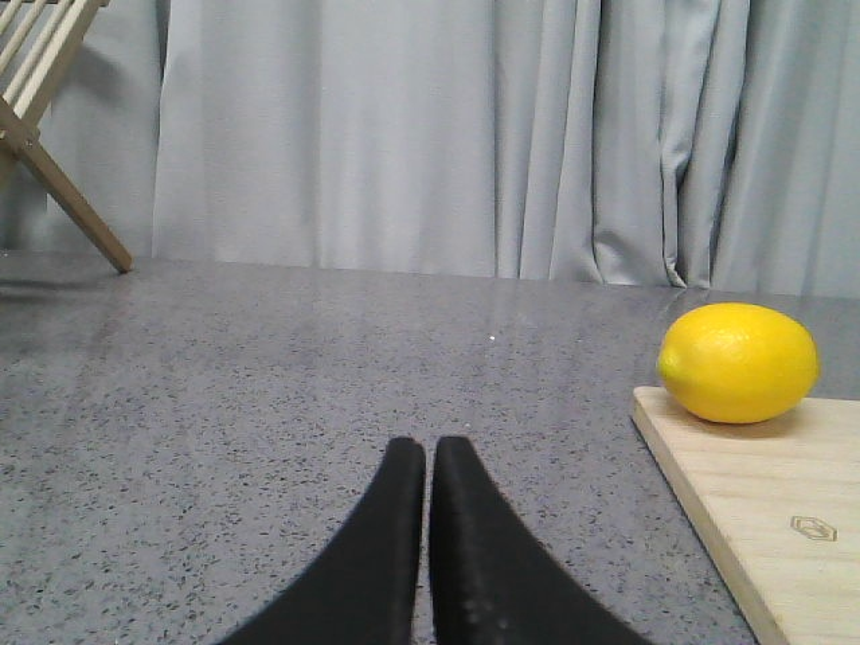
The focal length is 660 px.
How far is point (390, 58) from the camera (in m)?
0.676
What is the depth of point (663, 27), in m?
0.634
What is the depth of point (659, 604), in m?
0.253
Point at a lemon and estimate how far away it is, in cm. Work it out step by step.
Location: (739, 362)
Edge pixels: (738, 303), (738, 422)
Apparent size = 422 - 303 = 119 px
Actual size ≈ 6.4 cm
Depth = focal length * actual size / apparent size = 660 * 6.4 / 119 = 35.5 cm
